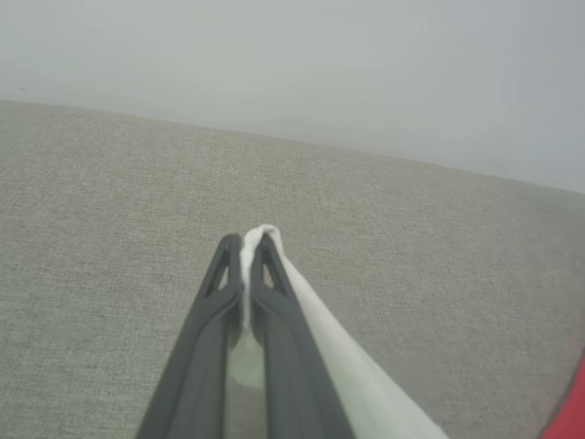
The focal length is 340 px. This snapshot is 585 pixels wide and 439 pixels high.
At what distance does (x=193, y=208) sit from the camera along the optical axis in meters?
0.27

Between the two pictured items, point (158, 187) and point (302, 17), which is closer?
point (158, 187)

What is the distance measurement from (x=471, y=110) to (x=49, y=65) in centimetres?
68.1

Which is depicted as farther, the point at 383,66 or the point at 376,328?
the point at 383,66

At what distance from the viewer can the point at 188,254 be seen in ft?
0.76

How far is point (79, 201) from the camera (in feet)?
0.80

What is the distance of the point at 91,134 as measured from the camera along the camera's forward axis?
12.97 inches

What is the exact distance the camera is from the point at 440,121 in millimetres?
600

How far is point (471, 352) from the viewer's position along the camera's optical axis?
0.23 meters

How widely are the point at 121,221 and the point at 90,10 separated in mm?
388

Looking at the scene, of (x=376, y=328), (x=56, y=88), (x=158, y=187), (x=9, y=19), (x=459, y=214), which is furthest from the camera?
(x=56, y=88)

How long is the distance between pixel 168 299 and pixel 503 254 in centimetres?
28.7

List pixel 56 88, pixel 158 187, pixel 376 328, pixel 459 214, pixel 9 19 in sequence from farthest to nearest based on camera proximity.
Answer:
1. pixel 56 88
2. pixel 9 19
3. pixel 459 214
4. pixel 158 187
5. pixel 376 328

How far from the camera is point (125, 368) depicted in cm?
16.7

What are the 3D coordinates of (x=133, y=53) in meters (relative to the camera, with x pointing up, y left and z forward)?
(0.247, 0.236, 0.483)

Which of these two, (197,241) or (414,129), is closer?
(197,241)

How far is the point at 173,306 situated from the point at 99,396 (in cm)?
5.9

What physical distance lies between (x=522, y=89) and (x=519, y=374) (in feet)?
1.71

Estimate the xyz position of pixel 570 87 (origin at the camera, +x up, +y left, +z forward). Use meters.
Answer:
(0.217, -0.455, 0.582)

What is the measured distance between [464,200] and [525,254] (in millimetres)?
83

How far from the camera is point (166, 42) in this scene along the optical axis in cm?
47.8

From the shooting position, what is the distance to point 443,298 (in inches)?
10.18

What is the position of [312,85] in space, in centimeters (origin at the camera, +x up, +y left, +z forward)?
(21.0, -3.0, 53.9)
